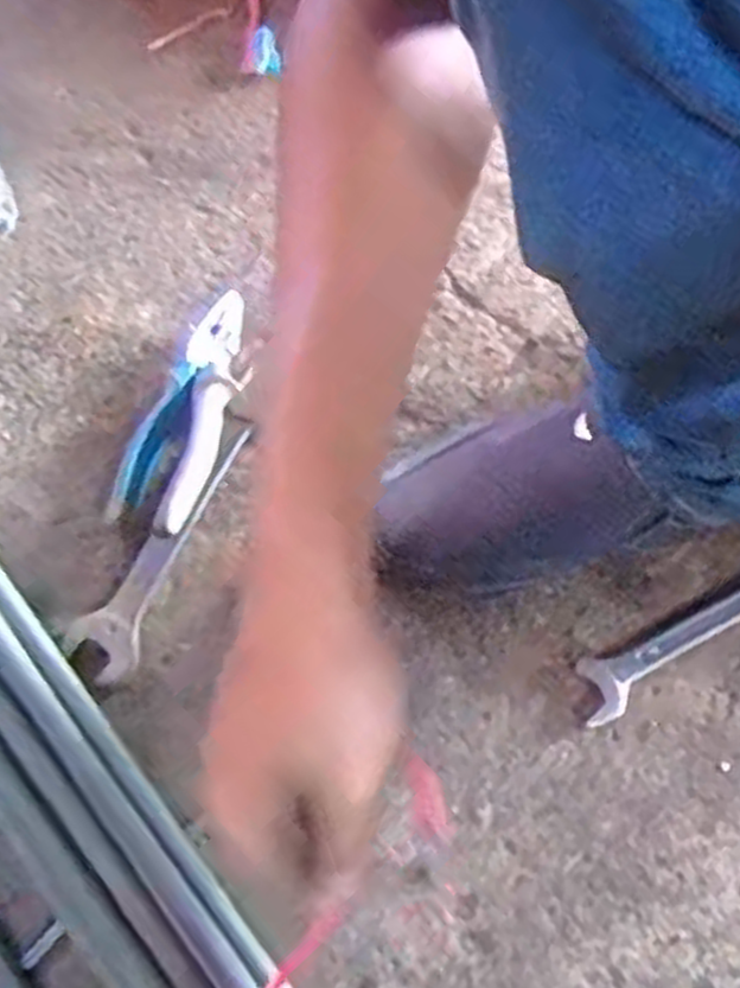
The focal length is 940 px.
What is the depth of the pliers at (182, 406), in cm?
57.2
